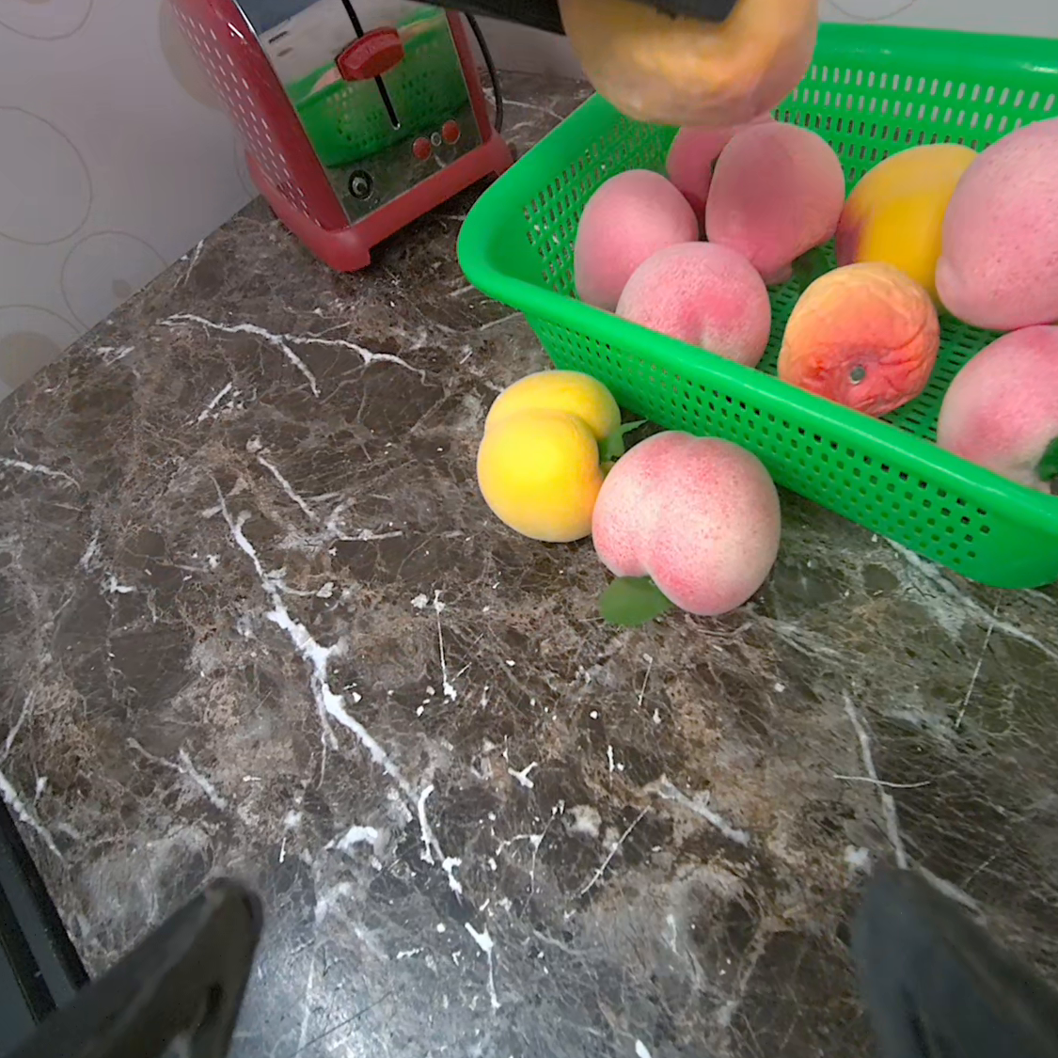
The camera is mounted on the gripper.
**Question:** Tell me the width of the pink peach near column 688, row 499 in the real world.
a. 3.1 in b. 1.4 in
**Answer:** a

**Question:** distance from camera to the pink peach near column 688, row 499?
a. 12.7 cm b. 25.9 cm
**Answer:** b

